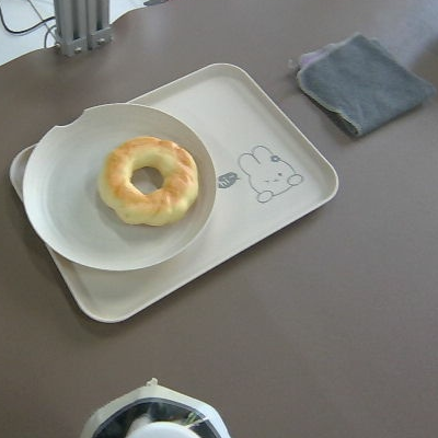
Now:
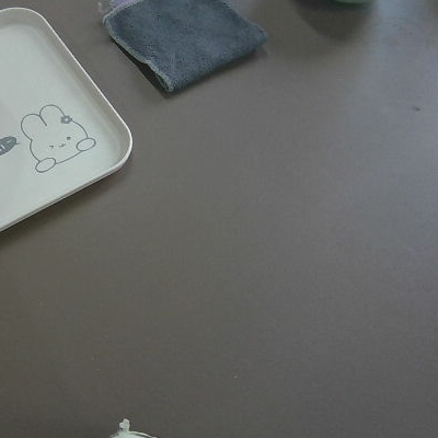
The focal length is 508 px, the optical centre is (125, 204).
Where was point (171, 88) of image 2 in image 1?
[360, 133]
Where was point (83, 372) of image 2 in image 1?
[327, 367]
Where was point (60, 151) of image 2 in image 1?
[275, 185]
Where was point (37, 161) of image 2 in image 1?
[258, 193]
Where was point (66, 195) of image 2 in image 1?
[290, 223]
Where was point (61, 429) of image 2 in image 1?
[318, 412]
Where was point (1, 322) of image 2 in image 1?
[254, 325]
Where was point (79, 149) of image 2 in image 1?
[290, 183]
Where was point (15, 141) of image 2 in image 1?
[236, 176]
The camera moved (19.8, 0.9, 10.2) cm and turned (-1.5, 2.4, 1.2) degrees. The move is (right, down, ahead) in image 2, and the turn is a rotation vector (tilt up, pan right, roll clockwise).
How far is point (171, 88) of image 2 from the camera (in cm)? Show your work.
In image 1: (360, 133)
Lens distortion: small
Corrected for the turn = (360, 133) rotated by (1.5, -2.4, -1.2) degrees = (334, 116)
Shift in x = 334 − 171 = 163 px
Pixels from centre = 334 − 125 = 209 px
Depth = (focal length × move right − pixels from centre × move ahead) / shift = (508 × 19.8 − 209 × 10.2) / 163 = (10058.4 − 2131.8) / 163 = 7926.6 / 163 = 48.6 cm
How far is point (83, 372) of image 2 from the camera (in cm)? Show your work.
In image 1: (327, 367)
Lens distortion: small
Corrected for the turn = (327, 367) rotated by (1.5, -2.4, -1.2) degrees = (304, 346)
Shift in x = 304 − 83 = 221 px
Pixels from centre = 304 − 125 = 179 px
Depth = (focal length × move right − pixels from centre × move ahead) / shift = (508 × 19.8 − 179 × 10.2) / 221 = (10058.4 − 1825.8) / 221 = 8232.6 / 221 = 37.3 cm
